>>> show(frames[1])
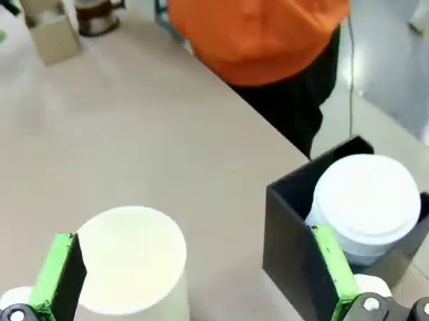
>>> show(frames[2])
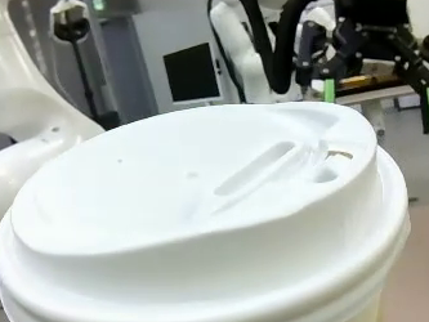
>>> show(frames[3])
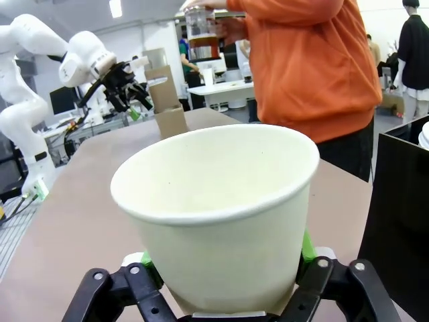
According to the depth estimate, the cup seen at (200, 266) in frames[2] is seven centimetres from the camera.
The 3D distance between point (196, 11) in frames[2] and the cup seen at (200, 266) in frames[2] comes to six hundred thirty-nine centimetres.
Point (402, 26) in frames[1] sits two hundred fifty-five centimetres from the camera.
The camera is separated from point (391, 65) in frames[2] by forty-one centimetres.
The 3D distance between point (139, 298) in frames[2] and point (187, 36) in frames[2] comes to six hundred forty centimetres.
